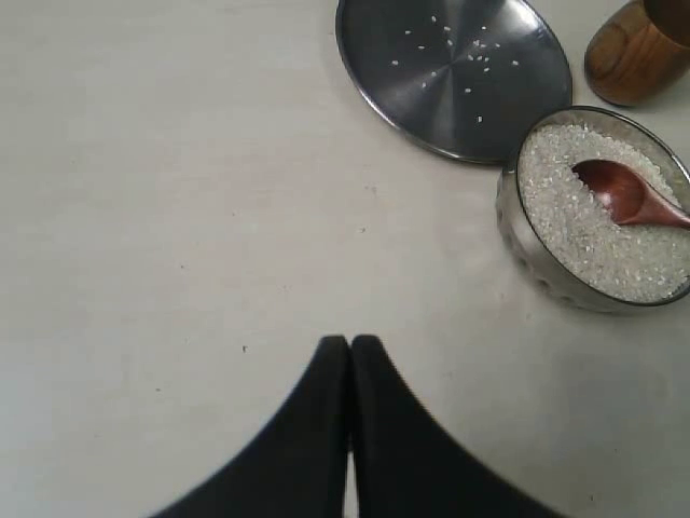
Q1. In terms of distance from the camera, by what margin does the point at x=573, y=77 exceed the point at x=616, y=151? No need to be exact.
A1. about 94 mm

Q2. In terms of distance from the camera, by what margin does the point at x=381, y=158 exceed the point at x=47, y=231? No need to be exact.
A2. about 79 mm

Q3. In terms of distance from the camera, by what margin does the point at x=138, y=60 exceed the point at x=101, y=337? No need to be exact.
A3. about 76 mm

